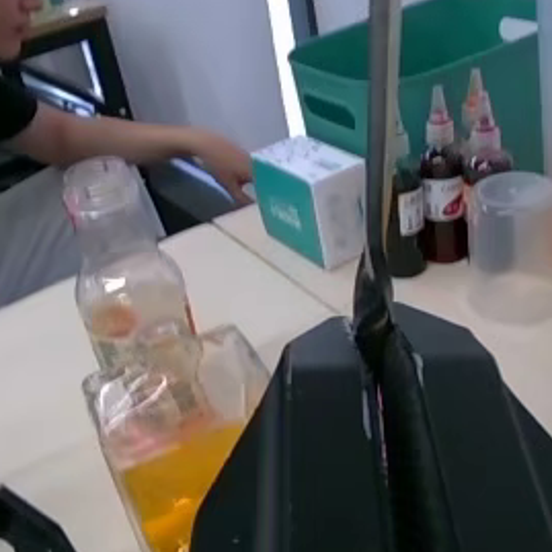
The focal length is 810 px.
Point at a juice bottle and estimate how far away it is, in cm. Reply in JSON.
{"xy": [442, 163], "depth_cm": 62.7}
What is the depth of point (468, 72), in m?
0.639
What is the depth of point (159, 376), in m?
0.392
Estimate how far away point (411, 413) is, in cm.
7.2
